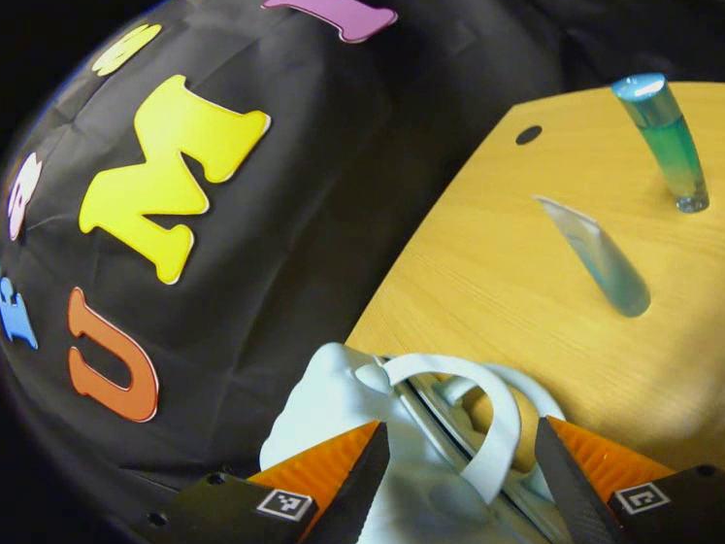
1. How far is pixel (x=442, y=157) from me, looking through this camera, in cm? Format: JSON
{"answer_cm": 53.5}
2. What's the range from the camera to pixel (x=280, y=238), in cm? Format: JSON
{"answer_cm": 50.8}
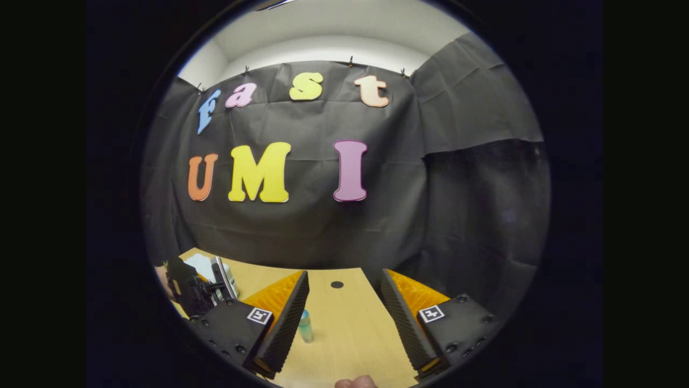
3. How far is pixel (x=454, y=110) from me, looking through this camera, in cm? Format: JSON
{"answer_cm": 64.9}
4. What's the range from the camera to pixel (x=367, y=104), in cm? Format: JSON
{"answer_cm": 80.6}
